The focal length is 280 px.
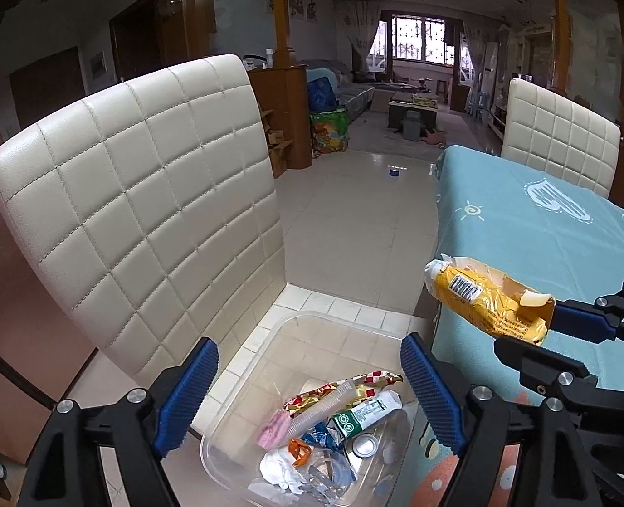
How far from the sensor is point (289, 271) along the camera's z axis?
1318 mm

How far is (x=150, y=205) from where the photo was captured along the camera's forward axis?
27.9 centimetres

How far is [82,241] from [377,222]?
4.975 feet

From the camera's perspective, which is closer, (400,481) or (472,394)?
(472,394)

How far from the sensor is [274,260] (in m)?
0.546

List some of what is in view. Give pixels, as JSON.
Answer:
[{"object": "clear bin", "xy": [237, 455]}]

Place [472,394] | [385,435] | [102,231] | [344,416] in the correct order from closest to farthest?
1. [472,394]
2. [102,231]
3. [344,416]
4. [385,435]

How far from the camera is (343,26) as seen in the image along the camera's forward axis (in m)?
4.094

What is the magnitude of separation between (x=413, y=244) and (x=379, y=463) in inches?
49.10

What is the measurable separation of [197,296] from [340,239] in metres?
1.158

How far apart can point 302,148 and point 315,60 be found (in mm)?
2803

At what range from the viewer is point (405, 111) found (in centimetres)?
271.1

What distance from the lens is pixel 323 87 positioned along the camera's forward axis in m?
2.250

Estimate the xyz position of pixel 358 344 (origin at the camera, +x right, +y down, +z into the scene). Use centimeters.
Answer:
(6.5, 12.9, 37.7)

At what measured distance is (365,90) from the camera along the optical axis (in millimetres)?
3580

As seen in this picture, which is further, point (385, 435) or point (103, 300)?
point (385, 435)

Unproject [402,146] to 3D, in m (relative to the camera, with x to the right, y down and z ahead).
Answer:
(0.917, -1.090, 2.586)

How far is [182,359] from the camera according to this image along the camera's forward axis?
1.188ft
